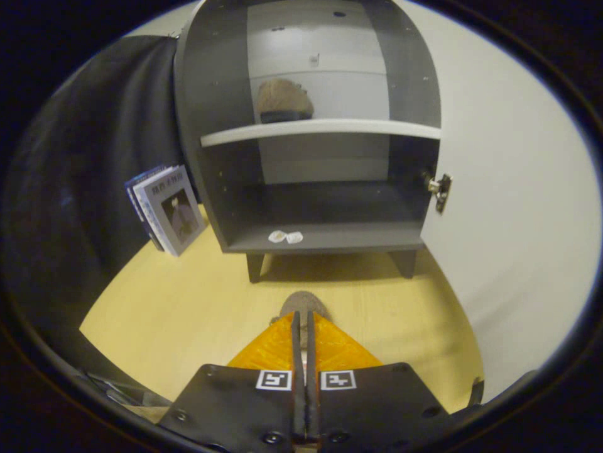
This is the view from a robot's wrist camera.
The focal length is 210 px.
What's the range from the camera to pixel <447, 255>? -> It's roughly 0.22 meters from the lens.
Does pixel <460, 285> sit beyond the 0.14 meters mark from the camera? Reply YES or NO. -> YES
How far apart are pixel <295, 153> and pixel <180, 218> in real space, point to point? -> Around 0.38 meters, point to point.
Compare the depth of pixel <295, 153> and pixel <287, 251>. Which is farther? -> That's pixel <295, 153>.
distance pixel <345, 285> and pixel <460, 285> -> roughly 0.23 meters
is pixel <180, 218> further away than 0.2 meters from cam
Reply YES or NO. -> YES
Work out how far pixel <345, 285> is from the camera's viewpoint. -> The depth is 0.38 meters.
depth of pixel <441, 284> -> Pixel <441, 284> sits about 0.34 meters away.
